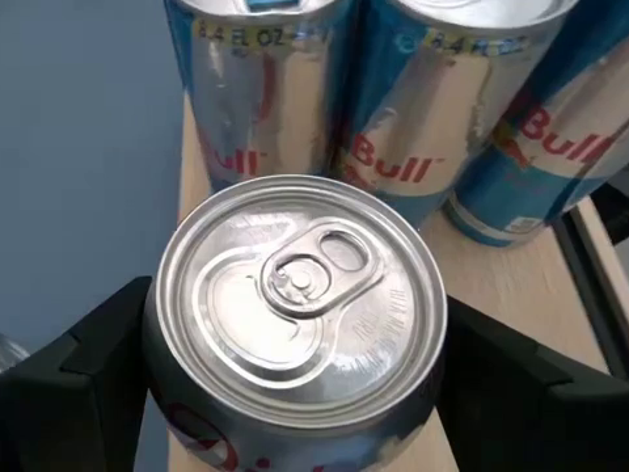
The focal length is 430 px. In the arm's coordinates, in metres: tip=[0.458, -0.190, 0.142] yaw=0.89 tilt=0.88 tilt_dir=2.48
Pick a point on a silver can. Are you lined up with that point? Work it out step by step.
Silver can: pixel (300, 282)
Where the gripper would land if it went straight down: (292, 309)
Error right in the picture ≈ -0.001 m
Error up in the picture ≈ -0.006 m, ignoring height (the point only appears above the landing spot because of the viewpoint)
Picture right, in the arm's axes = (cos(yaw), sin(yaw)) = (cos(0.89), sin(0.89)) = (0.629, 0.777)
Picture up, in the arm's axes = (-sin(yaw), cos(yaw)) = (-0.777, 0.629)
Move = error right × picture right + error up × picture up = -0.001 × (0.629, 0.777) + (-0.006) × (-0.777, 0.629) = (0.004, -0.005) m
Target = tip + move = (0.458, -0.190) + (0.004, -0.005) = (0.462, -0.195) m
Distance to move = √(0.004² + (-0.005)²) = 0.006 m
Lined up (within 0.02 m)? 0.006 < 0.02, so yes
